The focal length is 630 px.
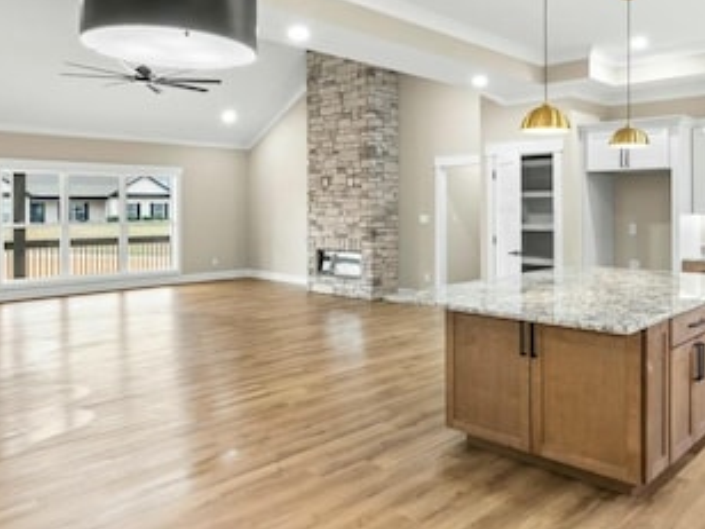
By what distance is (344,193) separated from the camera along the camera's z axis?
9742 millimetres

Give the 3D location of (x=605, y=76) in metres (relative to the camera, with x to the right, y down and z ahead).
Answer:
(2.66, -1.96, 6.08)

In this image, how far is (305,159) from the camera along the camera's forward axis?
11.3 m

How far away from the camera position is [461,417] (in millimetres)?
3558

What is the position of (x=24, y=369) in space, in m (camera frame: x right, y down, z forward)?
(-2.73, 0.87, 6.01)

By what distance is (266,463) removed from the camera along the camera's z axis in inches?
142

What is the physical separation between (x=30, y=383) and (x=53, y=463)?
6.43 feet

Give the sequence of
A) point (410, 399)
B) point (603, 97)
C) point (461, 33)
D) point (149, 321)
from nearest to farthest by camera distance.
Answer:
1. point (410, 399)
2. point (461, 33)
3. point (603, 97)
4. point (149, 321)

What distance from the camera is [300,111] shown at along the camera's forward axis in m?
11.3

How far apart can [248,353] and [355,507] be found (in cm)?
339

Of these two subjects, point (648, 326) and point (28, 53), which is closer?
point (648, 326)

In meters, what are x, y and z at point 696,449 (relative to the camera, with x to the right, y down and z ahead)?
(1.97, 1.06, 3.38)

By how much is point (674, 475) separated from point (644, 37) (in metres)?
4.15

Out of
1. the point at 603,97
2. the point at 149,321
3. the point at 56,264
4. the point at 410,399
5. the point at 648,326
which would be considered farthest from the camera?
the point at 56,264

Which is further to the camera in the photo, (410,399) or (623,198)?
(623,198)

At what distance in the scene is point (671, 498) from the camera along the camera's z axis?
2.86 m

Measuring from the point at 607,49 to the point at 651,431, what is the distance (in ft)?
14.5

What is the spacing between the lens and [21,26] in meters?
8.12

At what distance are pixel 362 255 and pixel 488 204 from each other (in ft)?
9.16

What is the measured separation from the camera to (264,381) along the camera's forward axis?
17.3 ft

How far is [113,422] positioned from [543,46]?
15.9 feet

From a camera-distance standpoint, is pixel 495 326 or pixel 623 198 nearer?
pixel 495 326

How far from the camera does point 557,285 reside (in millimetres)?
3771
